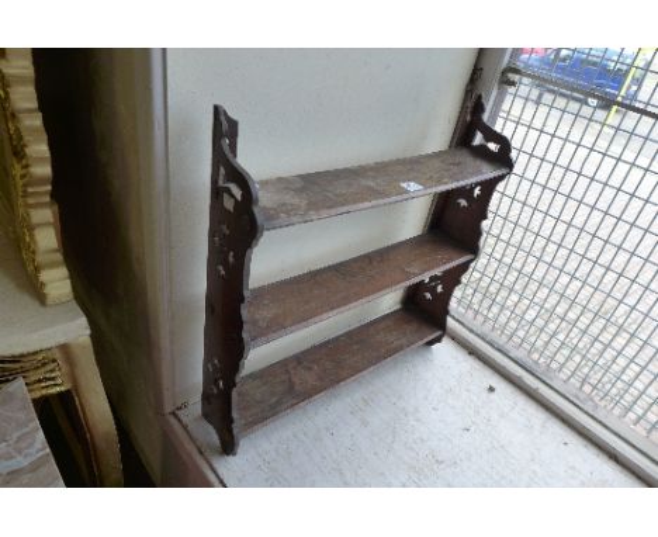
**Which is nearest the camera out of point [567, 291] and point [0, 279]?**
Point [0, 279]

**Which is nearest the camera out of point [492, 353] and the wooden wall shelf at [333, 281]?**
The wooden wall shelf at [333, 281]

**depth of point [606, 385]
No need to be exact.**
1.4 metres

**Between point [567, 291] and the wooden wall shelf at [333, 281], what's the distance? No need to be exact.**
0.5 metres

